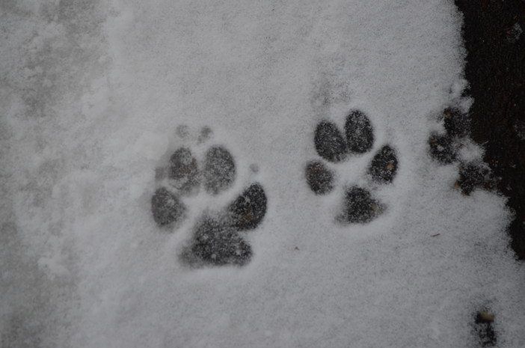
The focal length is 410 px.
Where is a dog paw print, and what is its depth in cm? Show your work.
Pixel: (215, 218)
Edge pixels: (184, 133), (238, 265)
Size in the image = √((238 - 184)² + (265 - 133)²) = 143 px
True size ≈ 8.9 cm
Distance = focal length × true size / size in the image = 410 × 8.9 / 143 = 25.5 cm
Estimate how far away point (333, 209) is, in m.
0.253
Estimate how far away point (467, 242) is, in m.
0.250
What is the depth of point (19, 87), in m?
0.268
